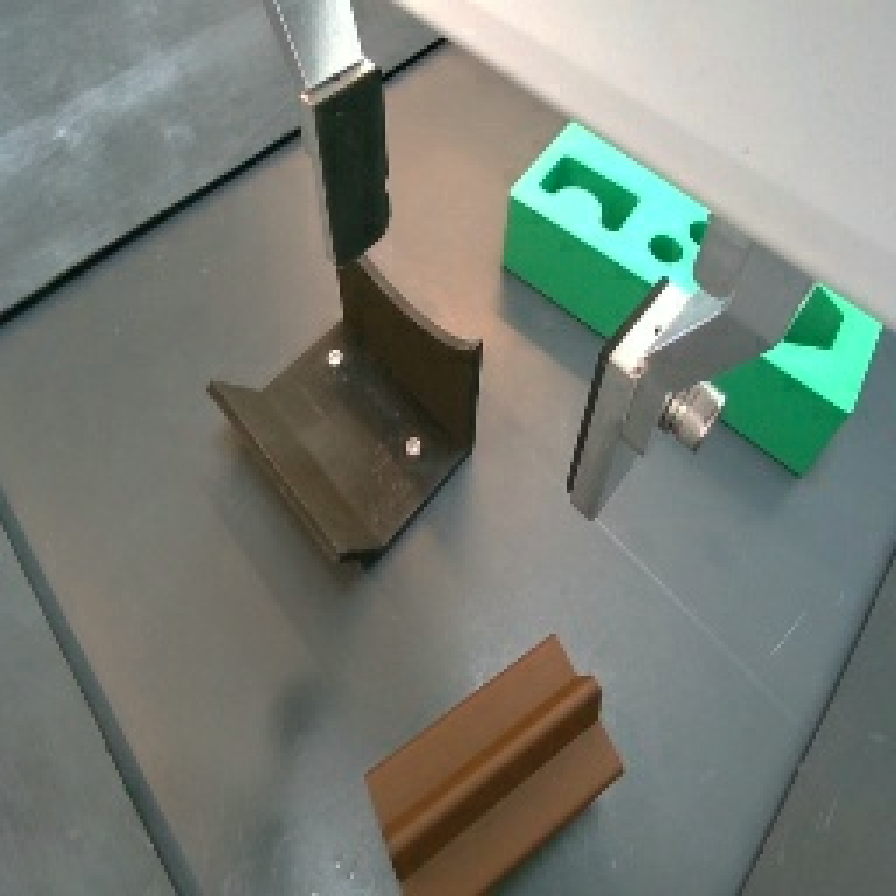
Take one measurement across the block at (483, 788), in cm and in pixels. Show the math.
Real span ≈ 9.7 cm
Edges: (392, 857), (599, 702)
Span in the image = √((599 − 392)² + (857 − 702)²) = 259 px
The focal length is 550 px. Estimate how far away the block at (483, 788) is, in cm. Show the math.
Depth = focal length × real span / span in the image = 550 × 9.7 / 259 = 20.6 cm
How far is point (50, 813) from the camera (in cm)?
22.7
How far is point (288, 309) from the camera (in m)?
0.397
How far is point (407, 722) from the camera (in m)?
0.274
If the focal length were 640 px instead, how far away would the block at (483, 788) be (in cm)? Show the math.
Depth = focal length × real span / span in the image = 640 × 9.7 / 259 = 24.0 cm
